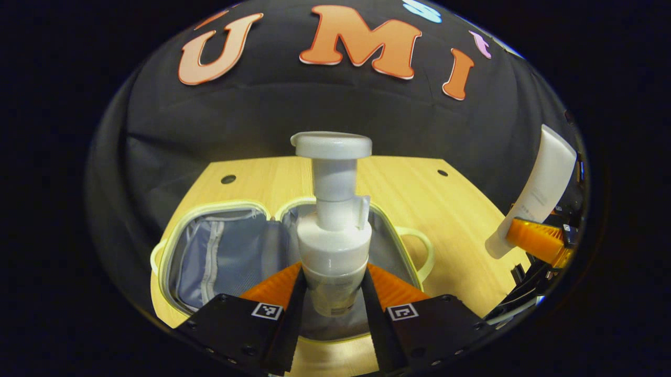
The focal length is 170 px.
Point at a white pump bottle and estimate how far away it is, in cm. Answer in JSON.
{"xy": [334, 229], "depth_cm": 9.2}
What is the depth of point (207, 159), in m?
0.52
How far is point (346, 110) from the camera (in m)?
0.51
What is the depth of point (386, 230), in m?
0.30
